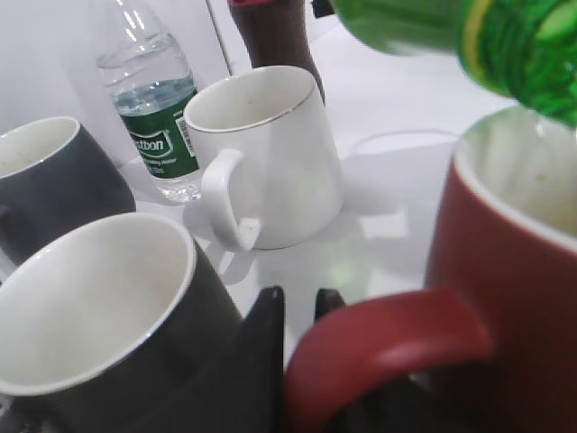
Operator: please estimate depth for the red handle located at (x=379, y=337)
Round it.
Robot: 7 centimeters.
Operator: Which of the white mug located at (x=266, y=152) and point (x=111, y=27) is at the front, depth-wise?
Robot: The white mug located at (x=266, y=152).
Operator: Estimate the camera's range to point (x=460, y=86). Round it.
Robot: 39 centimeters.
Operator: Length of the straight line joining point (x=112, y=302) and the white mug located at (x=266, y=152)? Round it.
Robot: 11 centimeters.
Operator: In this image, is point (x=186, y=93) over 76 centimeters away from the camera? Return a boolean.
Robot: False
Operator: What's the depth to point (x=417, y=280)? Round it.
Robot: 23 centimeters.
